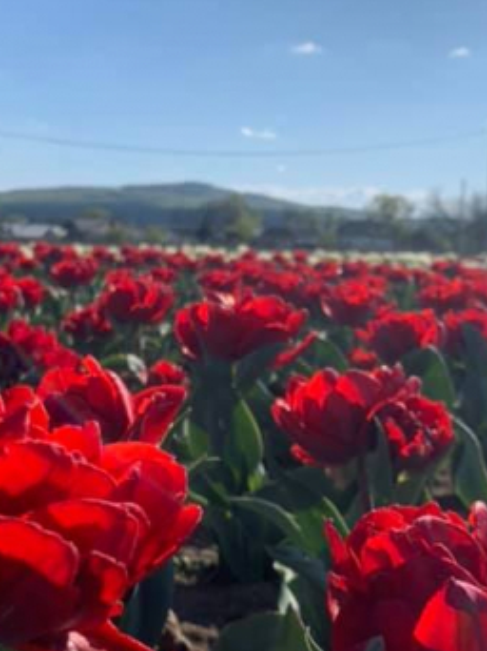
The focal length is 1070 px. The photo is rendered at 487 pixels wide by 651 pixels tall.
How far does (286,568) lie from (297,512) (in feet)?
1.79

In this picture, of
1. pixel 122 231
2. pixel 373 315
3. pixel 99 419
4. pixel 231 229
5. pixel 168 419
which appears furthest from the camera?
pixel 231 229

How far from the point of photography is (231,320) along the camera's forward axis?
13.1 feet

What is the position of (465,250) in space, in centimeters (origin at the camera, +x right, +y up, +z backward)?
(1135, 384, -5618)

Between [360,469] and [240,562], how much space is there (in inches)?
56.3

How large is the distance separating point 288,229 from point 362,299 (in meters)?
60.5

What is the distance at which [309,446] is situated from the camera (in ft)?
9.65

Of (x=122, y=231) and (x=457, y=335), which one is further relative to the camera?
(x=122, y=231)

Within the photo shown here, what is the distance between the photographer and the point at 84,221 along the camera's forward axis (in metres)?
77.9

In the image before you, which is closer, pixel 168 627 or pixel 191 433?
pixel 168 627

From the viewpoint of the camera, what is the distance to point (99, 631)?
3.30ft

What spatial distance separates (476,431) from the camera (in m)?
5.55

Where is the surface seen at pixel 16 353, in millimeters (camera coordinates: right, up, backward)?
(-950, -116, -4434)

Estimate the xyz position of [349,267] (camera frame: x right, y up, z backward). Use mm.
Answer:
(1275, 700, -13175)

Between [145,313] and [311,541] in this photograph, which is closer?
[311,541]

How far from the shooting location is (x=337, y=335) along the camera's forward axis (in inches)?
371

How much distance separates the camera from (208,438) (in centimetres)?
452

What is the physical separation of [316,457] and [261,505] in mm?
362

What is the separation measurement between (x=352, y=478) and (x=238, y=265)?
8.23m

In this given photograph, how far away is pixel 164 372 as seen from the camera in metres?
4.13

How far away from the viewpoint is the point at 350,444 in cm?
291

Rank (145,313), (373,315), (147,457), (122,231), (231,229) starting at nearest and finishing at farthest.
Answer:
1. (147,457)
2. (145,313)
3. (373,315)
4. (122,231)
5. (231,229)

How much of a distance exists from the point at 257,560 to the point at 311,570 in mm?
1740
